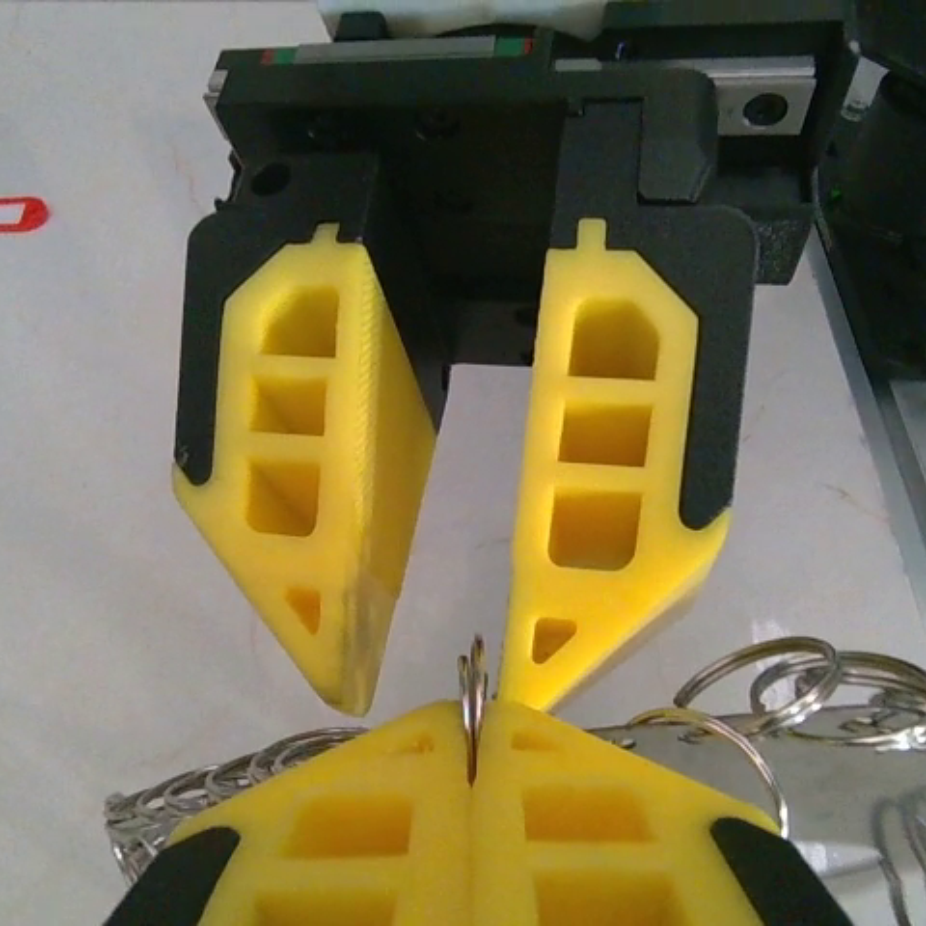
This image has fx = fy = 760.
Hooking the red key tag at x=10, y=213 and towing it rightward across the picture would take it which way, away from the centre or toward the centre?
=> toward the centre
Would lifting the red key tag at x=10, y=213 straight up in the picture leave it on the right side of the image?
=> no
